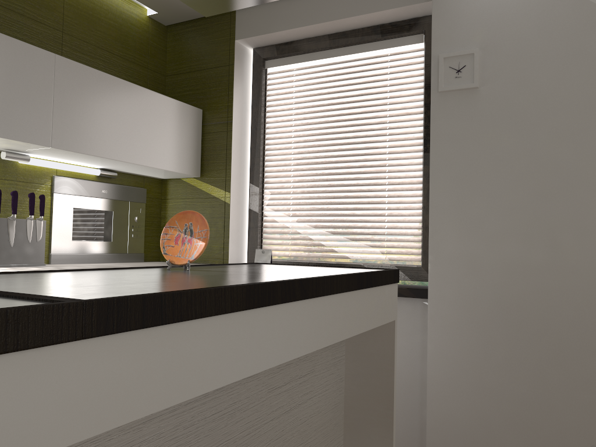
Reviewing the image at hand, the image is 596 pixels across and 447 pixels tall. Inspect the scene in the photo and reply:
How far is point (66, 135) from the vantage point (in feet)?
7.88

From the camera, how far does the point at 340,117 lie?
12.8 metres

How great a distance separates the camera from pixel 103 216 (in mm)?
2998

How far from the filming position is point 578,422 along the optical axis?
7.04 feet

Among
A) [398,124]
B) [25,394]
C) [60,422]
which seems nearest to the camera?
[25,394]

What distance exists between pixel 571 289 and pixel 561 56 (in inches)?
39.6

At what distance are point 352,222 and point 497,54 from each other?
1.15m

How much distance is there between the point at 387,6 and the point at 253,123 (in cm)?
107

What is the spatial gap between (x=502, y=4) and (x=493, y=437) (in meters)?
1.96

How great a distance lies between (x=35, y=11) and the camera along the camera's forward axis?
2631 millimetres

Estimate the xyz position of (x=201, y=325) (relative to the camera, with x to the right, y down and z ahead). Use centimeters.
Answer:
(-18, 19, 95)

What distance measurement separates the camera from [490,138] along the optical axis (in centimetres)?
236

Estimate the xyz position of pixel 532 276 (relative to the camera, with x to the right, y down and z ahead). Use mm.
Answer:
(1025, 232, 2253)

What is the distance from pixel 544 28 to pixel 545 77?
0.72ft

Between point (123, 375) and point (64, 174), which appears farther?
point (64, 174)

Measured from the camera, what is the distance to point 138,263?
2998 millimetres

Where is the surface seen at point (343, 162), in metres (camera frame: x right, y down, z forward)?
(0.27, -0.36, 3.03)

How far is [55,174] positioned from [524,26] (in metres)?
2.42

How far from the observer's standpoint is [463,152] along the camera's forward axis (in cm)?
242

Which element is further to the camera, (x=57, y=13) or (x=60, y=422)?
(x=57, y=13)

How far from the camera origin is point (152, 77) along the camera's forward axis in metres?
3.36

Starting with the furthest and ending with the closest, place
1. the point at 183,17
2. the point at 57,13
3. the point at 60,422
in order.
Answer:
the point at 183,17, the point at 57,13, the point at 60,422

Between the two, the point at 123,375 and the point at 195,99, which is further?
the point at 195,99
